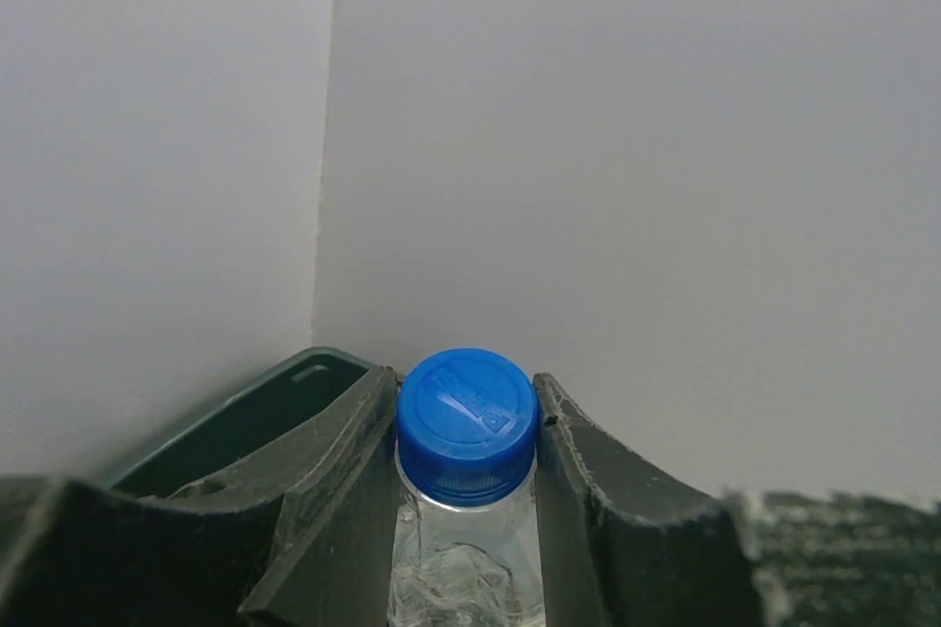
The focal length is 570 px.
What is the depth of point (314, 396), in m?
0.53
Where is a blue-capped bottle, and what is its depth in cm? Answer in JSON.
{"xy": [454, 462], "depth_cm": 10.9}
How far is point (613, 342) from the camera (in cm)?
48.4
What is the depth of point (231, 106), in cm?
40.1
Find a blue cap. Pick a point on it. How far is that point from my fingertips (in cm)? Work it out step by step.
Where the fingertips would meet: pixel (465, 382), depth ≈ 14.9 cm
Blue cap: pixel (466, 421), depth ≈ 11.4 cm
Forward = object depth − fingertip depth = 11.4 − 14.9 = -3.5 cm
Right of the fingertips ≈ 0.1 cm
Down from the fingertips ≈ 0.4 cm
Total distance = √(forward² + right² + down²) = √((-3.5)² + 0.1² + 0.4²) = 3.5 cm
